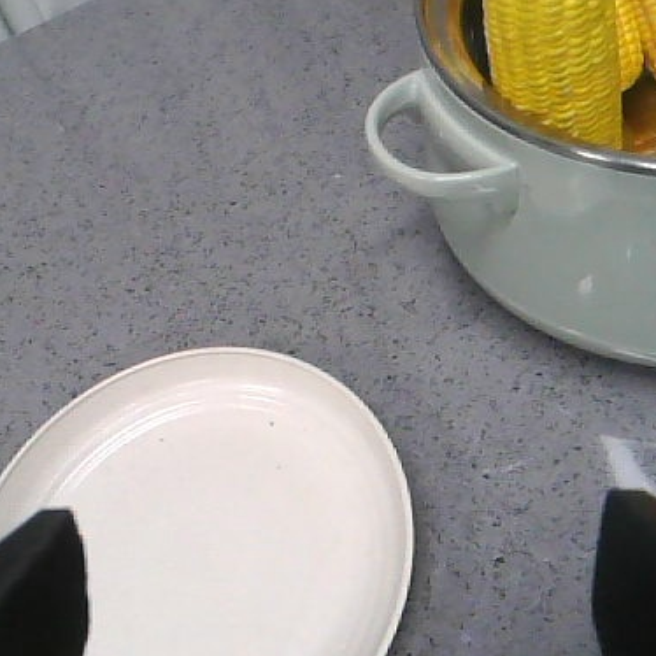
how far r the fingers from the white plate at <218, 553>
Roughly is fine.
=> 27 cm.
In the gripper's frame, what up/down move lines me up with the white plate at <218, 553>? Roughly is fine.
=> 15 cm down.
